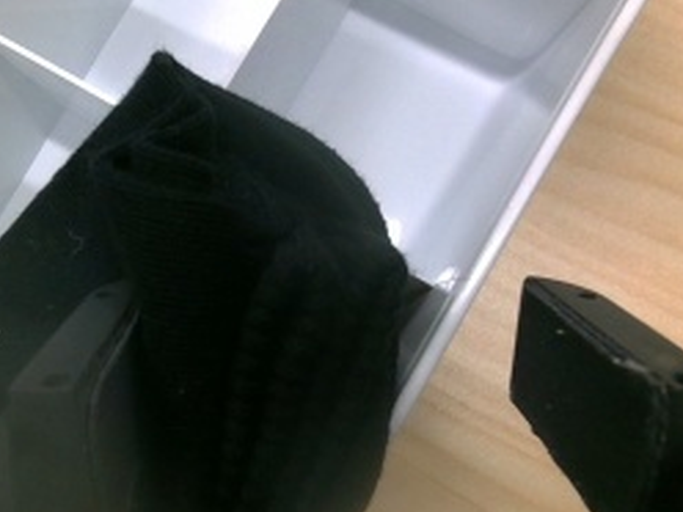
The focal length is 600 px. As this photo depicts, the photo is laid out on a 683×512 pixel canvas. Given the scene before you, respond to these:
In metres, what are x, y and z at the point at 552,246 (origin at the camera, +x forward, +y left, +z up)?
(0.181, -0.061, 0.003)

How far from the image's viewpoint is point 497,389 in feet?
0.58

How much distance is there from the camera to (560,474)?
0.569 ft

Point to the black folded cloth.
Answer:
(210, 315)

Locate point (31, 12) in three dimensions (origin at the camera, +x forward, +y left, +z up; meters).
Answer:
(0.148, 0.079, 0.062)

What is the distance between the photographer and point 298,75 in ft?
0.57

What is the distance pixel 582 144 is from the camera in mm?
184

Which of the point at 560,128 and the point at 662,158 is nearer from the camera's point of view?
the point at 560,128

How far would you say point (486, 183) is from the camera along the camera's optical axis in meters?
0.15

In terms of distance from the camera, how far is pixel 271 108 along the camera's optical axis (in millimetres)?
164

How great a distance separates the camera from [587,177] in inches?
7.21

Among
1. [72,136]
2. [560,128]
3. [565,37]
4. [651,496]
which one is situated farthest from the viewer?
[72,136]

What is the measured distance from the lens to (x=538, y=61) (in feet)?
0.56

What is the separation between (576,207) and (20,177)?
0.549 ft

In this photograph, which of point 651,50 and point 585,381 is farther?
point 651,50

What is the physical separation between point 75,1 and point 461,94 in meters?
0.11

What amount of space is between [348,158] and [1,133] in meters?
0.10

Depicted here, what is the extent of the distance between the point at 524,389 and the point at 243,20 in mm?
142
